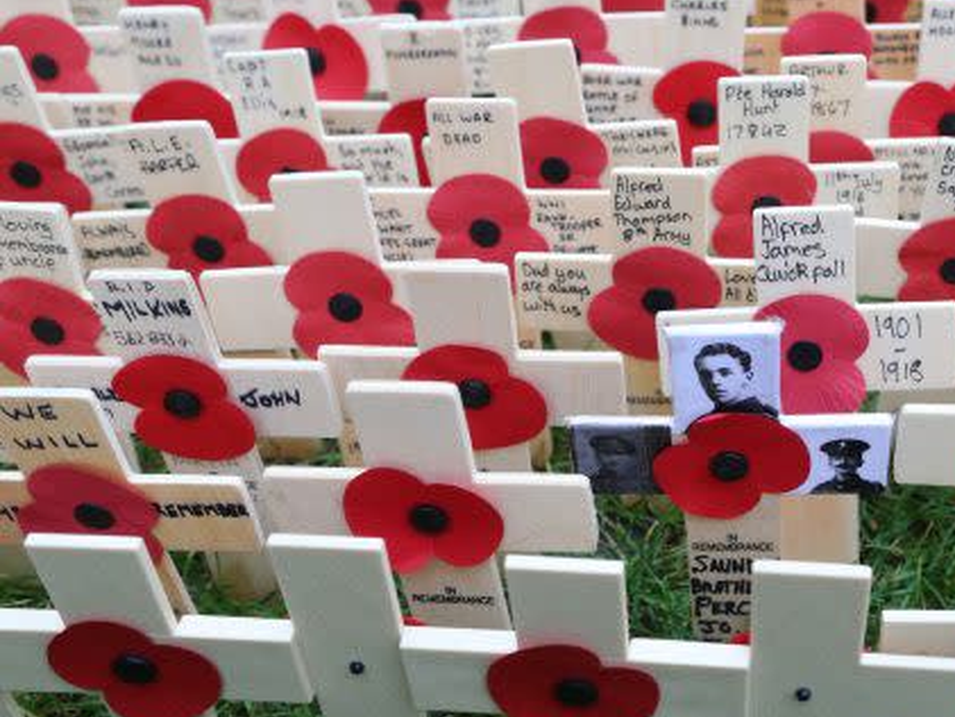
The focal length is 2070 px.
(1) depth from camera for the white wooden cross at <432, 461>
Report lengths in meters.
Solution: 0.46m
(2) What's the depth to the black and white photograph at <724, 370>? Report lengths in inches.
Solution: 18in
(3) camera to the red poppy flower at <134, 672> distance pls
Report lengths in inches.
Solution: 18in
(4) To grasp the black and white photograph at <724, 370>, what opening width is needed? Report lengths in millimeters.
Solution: 24mm
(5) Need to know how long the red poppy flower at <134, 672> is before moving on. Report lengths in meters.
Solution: 0.04m
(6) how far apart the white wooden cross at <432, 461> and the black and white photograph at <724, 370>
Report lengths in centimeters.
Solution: 7cm
